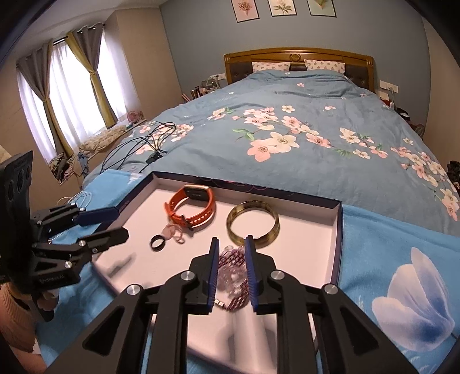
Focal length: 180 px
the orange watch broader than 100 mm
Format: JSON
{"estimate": false}
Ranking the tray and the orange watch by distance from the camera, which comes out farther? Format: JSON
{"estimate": "orange watch"}
